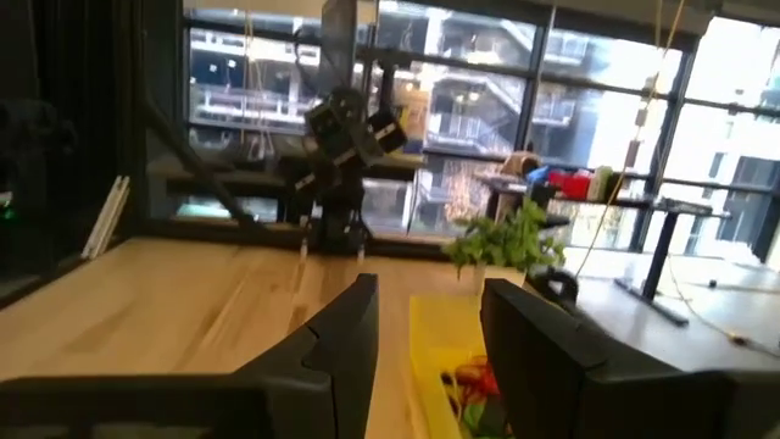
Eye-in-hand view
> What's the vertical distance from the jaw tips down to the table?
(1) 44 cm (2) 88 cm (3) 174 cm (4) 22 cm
(4) 22 cm
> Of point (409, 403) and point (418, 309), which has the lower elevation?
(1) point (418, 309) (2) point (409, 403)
(2) point (409, 403)
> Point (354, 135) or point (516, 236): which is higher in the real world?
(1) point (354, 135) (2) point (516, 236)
(1) point (354, 135)
